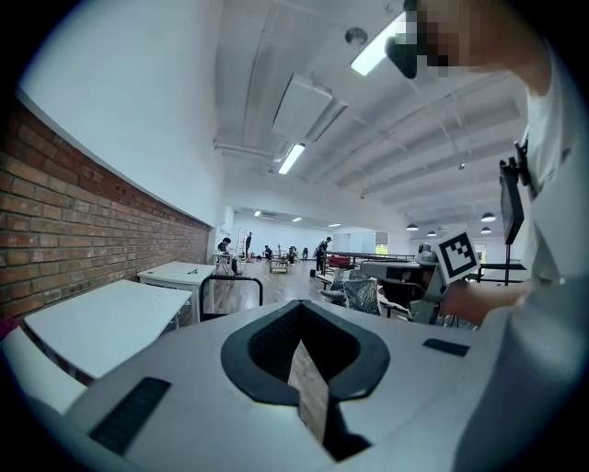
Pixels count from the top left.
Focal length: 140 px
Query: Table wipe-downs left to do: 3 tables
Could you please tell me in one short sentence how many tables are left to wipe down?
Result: There are 3 tables left to wipe down.
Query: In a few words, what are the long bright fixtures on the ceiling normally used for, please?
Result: Lighting the room.
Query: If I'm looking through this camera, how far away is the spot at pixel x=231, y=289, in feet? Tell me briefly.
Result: The spot at pixel x=231, y=289 sits about 9.2 ft away.
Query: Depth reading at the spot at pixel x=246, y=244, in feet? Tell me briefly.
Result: Approximately 16.4 ft.
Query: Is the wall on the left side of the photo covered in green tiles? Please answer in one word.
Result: No
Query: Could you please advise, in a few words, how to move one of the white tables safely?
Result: Lift it from both ends.
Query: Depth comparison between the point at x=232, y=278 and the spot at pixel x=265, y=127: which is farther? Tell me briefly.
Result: The farther one is the spot at pixel x=265, y=127.
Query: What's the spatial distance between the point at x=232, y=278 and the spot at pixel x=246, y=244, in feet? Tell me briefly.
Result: About 13.8 ft.
